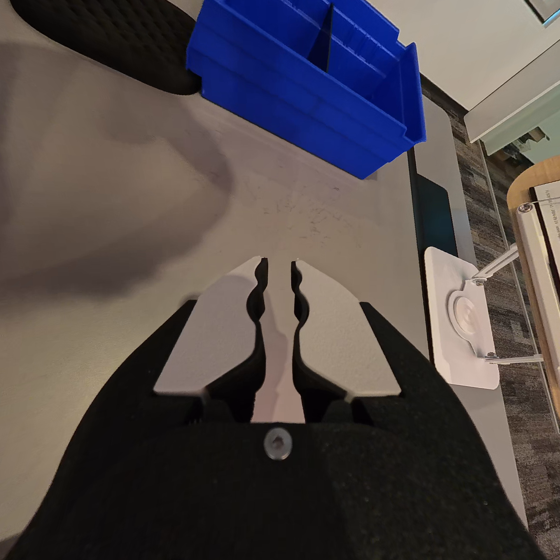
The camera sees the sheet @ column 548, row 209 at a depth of 11 inches.
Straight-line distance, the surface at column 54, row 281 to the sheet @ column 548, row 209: 20 inches.
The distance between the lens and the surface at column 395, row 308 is 14 inches.
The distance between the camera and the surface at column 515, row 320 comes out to 77 inches.
